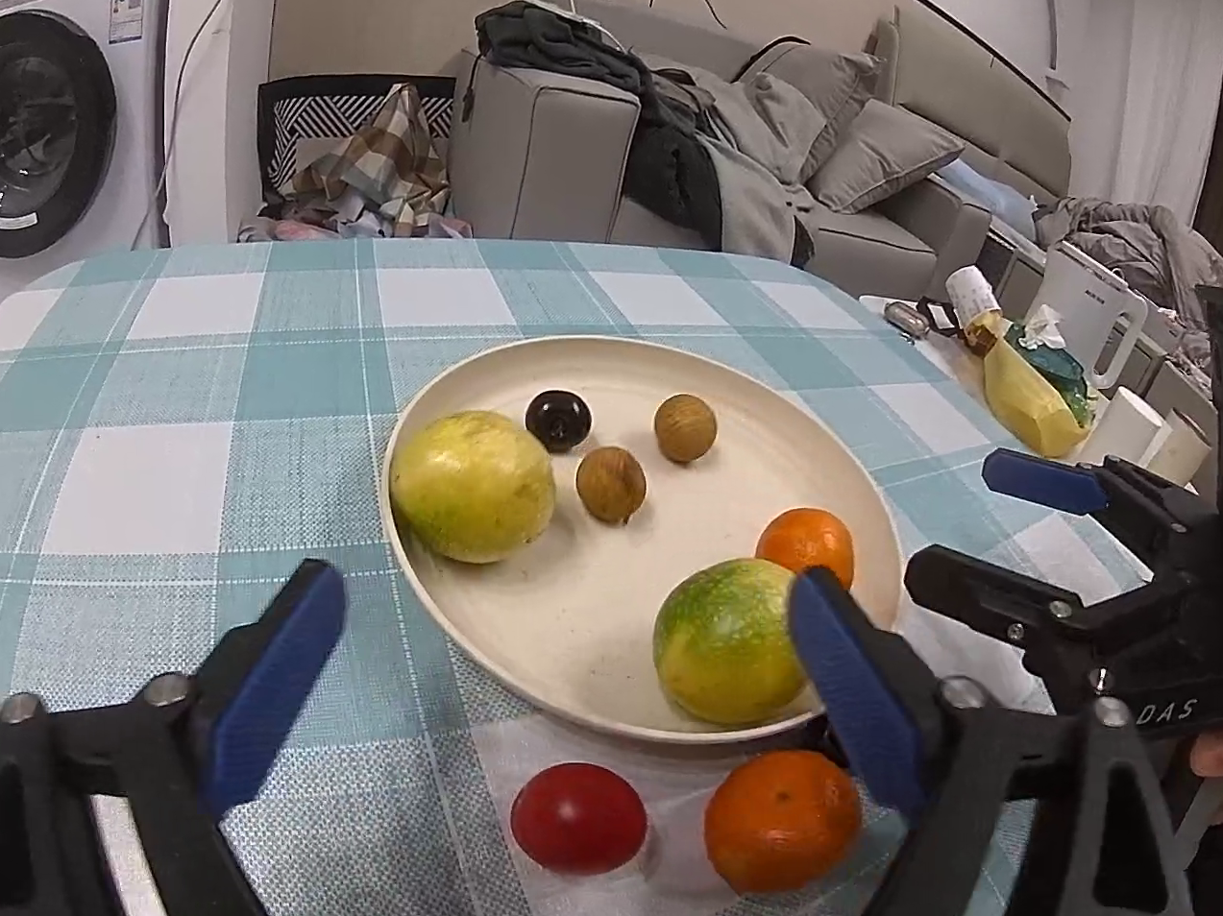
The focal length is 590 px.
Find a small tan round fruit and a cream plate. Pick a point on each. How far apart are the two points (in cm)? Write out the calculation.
Small tan round fruit: at (610, 478), depth ~ 20.6 cm
Cream plate: at (557, 621), depth ~ 18.0 cm
Offset in the image plane ~ 4.7 cm
Depth offset = 20.6 - 18.0 = 2.6 cm
Distance = sqrt(offset in the image plane**2 + depth offset**2) = sqrt(4.7**2 + 2.6**2) = 5.4 cm
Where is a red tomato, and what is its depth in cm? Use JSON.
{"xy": [578, 816], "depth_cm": 10.6}
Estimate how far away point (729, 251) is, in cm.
102.6
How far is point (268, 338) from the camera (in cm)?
27.9
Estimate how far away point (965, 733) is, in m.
0.053
